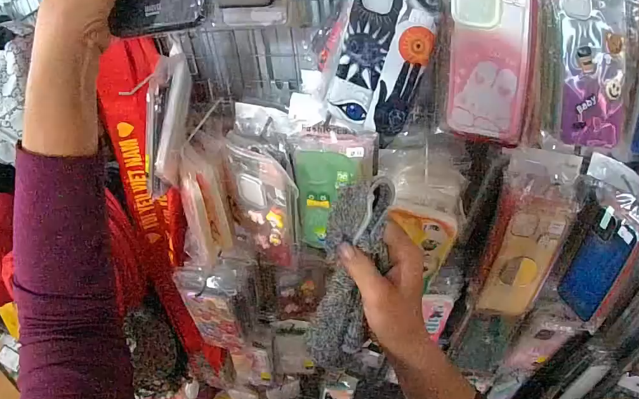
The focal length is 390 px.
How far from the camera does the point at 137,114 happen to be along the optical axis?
19.74 inches

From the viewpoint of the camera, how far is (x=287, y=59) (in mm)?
496

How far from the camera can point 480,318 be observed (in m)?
0.556

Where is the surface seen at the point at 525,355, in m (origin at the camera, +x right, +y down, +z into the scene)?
(0.379, 0.260, 0.578)

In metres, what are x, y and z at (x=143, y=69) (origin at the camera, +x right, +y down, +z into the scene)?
(-0.230, -0.180, 0.467)

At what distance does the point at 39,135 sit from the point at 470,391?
427mm

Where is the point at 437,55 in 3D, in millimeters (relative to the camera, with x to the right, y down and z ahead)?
(114, -128, 329)

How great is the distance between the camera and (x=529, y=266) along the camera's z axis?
0.413 m

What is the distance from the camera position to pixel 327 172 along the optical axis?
1.444 feet

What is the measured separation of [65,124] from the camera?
0.206 m

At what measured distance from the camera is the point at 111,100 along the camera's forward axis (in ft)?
1.569

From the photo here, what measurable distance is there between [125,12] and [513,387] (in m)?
0.879

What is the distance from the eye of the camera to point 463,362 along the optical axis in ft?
2.066

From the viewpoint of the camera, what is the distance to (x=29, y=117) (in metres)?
0.191
